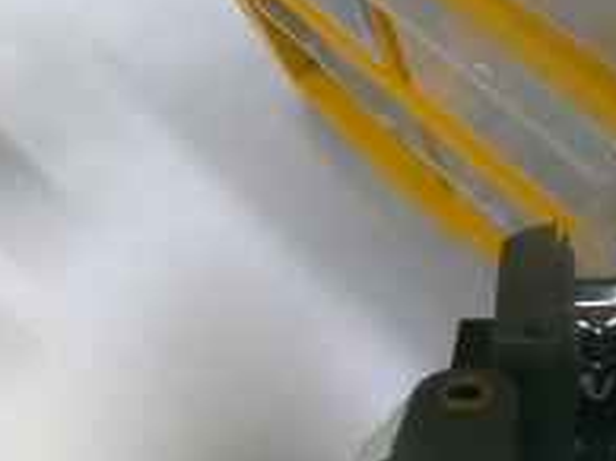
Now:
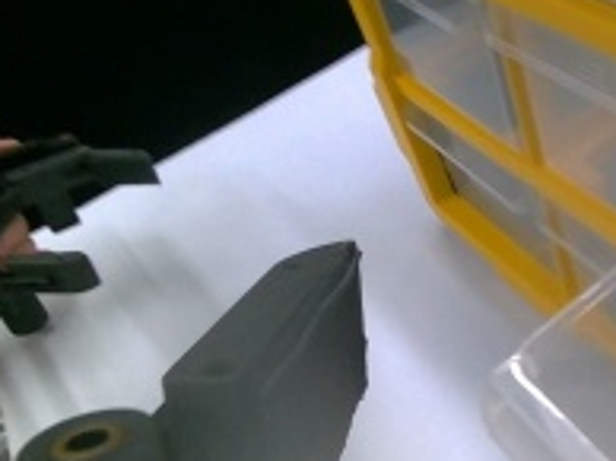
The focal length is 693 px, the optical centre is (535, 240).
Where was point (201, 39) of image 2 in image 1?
out of view
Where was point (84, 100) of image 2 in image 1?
out of view
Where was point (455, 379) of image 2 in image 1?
[330, 276]
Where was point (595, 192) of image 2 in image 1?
[468, 124]
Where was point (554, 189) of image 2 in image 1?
[424, 112]
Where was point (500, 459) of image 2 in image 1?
[381, 359]
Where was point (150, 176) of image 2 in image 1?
out of view
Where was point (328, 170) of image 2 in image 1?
[162, 19]
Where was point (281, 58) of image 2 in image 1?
out of view
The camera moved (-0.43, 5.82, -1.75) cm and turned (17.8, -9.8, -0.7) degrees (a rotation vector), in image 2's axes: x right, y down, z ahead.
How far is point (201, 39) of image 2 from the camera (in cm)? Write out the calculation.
In image 1: out of view, so can't triangulate
Depth by eye ≈ 108.1 cm
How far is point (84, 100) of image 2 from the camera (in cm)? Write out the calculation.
In image 1: out of view, so can't triangulate
Depth by eye ≈ 99.4 cm
